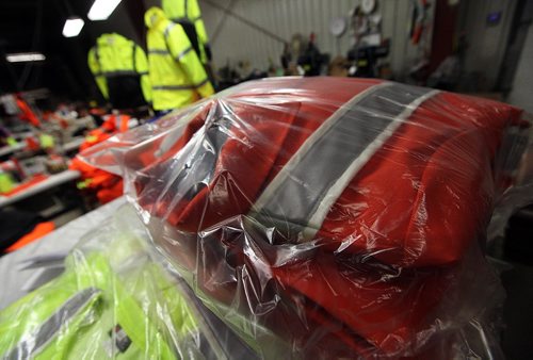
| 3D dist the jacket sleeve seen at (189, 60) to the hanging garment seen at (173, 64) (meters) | 0.18 |
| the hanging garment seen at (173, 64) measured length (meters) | 0.79 |
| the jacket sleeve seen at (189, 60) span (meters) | 0.56 |
